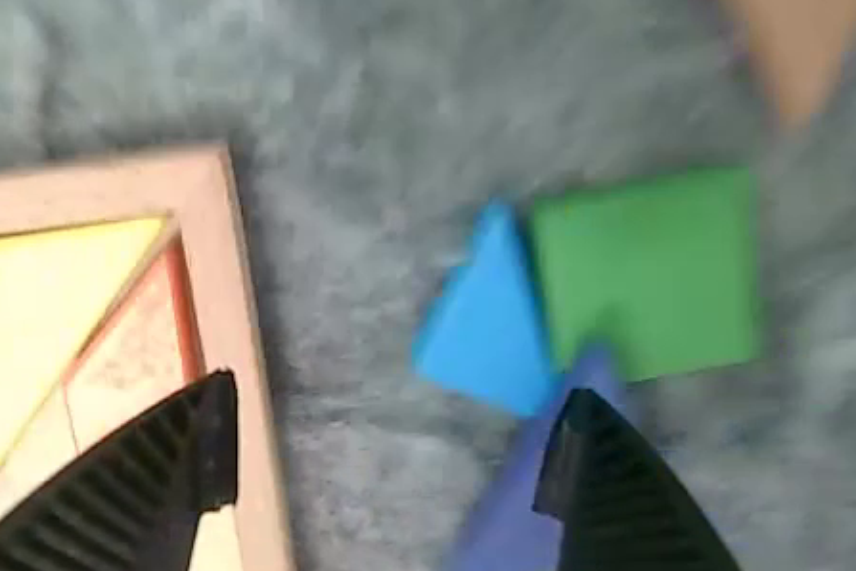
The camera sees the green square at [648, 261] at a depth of 15 cm.
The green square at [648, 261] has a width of 4 cm.
